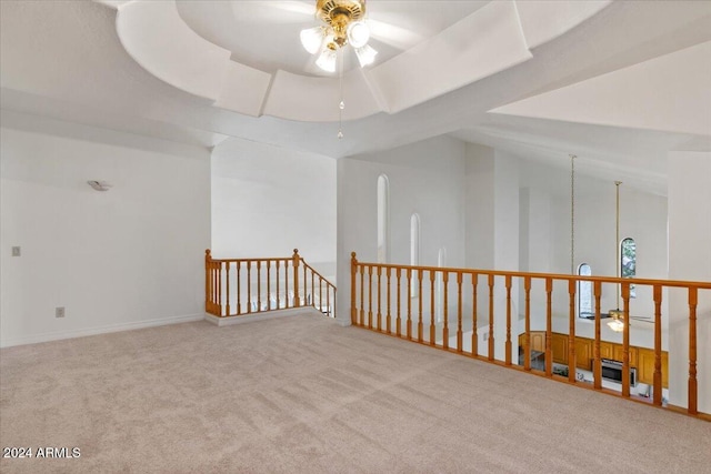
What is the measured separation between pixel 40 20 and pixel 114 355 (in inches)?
123

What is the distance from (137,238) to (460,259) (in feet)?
20.3

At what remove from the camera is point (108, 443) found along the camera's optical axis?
2109 mm

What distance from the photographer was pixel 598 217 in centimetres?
961

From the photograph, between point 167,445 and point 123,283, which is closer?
point 167,445

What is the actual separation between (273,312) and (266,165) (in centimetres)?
351

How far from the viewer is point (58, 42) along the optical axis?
241cm

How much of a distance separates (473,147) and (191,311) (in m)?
6.64

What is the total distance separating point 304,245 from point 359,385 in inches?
253

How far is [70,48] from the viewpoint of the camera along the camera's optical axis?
247 cm

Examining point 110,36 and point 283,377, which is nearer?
point 110,36

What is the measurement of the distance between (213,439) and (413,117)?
327 centimetres

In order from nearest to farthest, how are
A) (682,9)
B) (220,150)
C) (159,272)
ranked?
(682,9) < (159,272) < (220,150)

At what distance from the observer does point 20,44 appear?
96.7 inches

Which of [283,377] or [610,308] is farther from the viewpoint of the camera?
[610,308]

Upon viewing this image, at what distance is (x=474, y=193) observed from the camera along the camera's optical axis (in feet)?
25.8

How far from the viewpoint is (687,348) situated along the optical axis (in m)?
2.87

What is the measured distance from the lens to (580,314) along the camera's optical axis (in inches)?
392

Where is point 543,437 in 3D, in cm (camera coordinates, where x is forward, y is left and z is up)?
(214, -115, -123)

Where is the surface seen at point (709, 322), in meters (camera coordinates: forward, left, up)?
(2.73, -2.76, -0.67)

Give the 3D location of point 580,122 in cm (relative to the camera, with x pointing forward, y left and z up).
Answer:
(294, -188, 96)

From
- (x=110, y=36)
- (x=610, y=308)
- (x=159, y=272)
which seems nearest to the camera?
(x=110, y=36)

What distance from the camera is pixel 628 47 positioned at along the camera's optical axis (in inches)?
88.4
